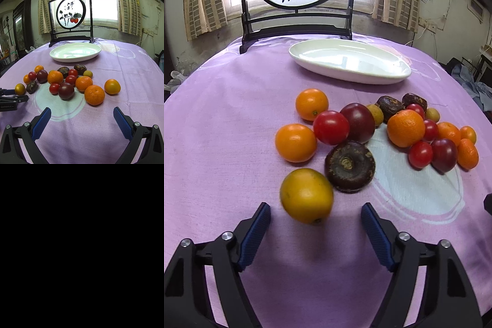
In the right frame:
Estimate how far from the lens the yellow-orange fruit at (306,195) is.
92 millimeters.
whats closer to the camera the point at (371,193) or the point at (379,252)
The point at (379,252).
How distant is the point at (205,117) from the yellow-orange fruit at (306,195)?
199 millimeters.
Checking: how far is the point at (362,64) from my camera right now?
279 millimeters.
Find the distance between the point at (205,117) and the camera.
165 millimeters.
